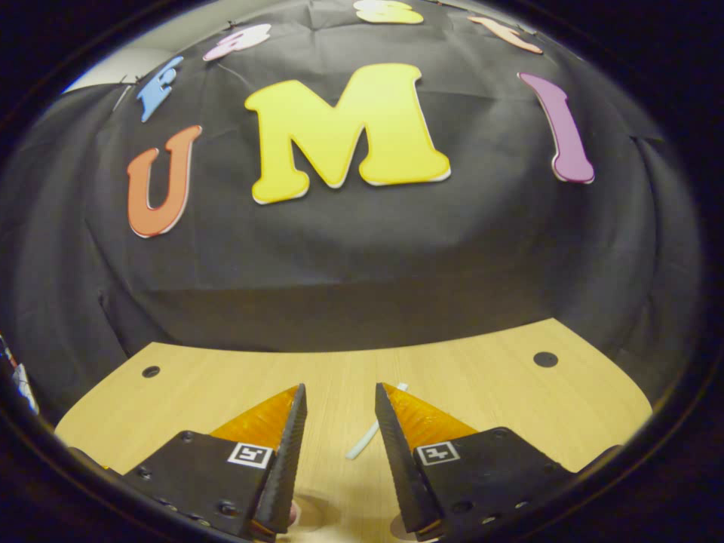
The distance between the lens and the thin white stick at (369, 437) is 0.256 m.
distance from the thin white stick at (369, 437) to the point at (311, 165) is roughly 0.507 m
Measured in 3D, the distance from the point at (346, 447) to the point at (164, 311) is 0.607 m.
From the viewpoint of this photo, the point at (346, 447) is 0.239 m away.
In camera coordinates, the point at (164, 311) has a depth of 0.498 m.
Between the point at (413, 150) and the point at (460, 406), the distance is 0.485 m.
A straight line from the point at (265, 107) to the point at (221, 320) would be 0.562 m long.
